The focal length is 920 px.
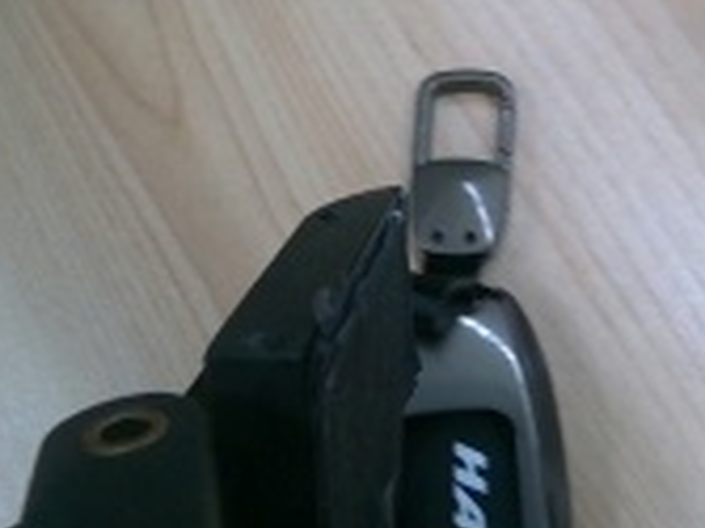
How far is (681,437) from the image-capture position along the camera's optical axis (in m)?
0.177

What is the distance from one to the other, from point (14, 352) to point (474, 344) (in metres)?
0.098

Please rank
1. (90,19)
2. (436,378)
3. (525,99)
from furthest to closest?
1. (90,19)
2. (525,99)
3. (436,378)

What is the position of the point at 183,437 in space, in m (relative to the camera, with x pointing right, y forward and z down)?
(-0.011, 0.071, 0.012)

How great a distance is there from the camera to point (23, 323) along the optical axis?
21.2 centimetres

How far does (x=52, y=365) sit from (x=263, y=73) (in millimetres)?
75

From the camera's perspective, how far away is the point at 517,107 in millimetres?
197

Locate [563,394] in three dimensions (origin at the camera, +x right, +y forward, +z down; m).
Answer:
(0.043, 0.184, 0.027)

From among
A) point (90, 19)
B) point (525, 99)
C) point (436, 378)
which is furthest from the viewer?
point (90, 19)

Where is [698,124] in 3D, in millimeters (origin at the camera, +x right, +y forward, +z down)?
(76, 190, -30)

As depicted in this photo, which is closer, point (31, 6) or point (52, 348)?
point (52, 348)

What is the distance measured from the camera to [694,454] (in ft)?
0.577

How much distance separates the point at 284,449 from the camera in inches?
2.90

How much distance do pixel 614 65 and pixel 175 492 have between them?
16.0 centimetres

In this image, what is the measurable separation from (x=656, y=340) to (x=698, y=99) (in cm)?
5.5

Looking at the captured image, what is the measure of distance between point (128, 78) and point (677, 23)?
0.409 feet

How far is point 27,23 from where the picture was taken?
22.9cm

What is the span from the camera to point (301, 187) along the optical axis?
206 mm

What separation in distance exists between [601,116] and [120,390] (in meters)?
0.116

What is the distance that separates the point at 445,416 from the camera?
0.174 metres

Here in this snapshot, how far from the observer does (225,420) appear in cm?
7.5

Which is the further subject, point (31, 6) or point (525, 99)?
point (31, 6)

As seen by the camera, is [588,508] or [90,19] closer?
[588,508]
